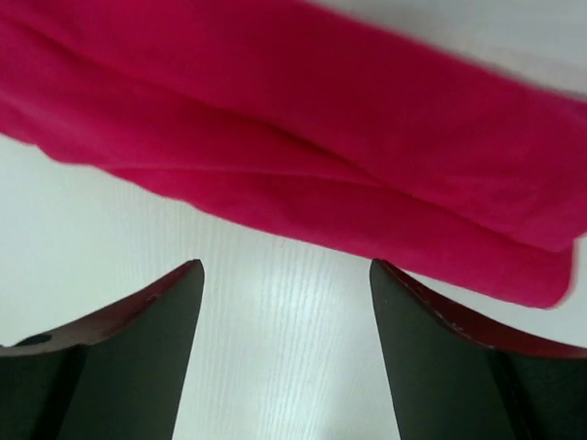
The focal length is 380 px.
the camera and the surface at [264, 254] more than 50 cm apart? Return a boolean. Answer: False
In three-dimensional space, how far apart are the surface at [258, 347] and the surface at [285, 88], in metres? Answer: 0.206 m
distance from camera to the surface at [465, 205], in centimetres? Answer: 19.3 cm
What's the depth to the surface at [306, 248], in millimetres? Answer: 248 mm
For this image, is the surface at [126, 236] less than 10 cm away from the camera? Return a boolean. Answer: False
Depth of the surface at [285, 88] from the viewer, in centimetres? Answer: 18.1 cm
